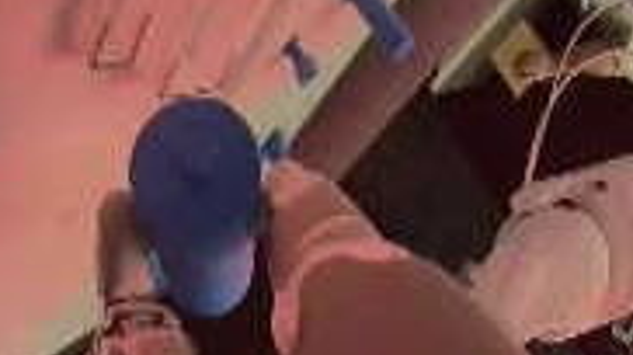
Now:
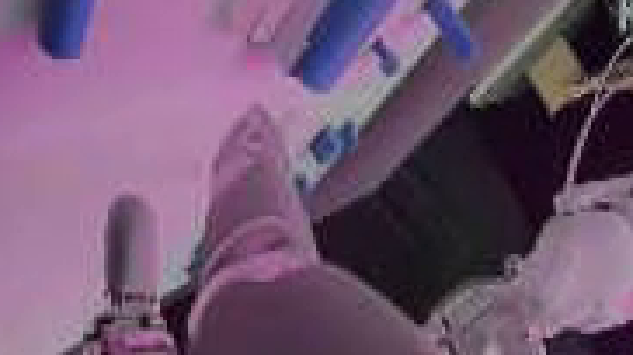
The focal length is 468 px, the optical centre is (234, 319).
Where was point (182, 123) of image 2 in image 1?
[47, 164]
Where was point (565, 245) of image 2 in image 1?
[525, 248]
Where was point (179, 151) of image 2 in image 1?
[53, 193]
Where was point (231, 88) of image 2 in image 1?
[103, 118]
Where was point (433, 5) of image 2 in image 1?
out of view
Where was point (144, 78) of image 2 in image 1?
out of view
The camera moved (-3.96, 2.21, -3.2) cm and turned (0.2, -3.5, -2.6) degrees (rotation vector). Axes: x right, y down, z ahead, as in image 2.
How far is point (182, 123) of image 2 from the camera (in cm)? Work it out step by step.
In image 1: (47, 164)
Lens distortion: too large to triangulate
Estimated depth ≈ 22.1 cm
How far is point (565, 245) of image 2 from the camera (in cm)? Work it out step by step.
In image 1: (525, 248)
Lens distortion: too large to triangulate
Estimated depth ≈ 32.1 cm
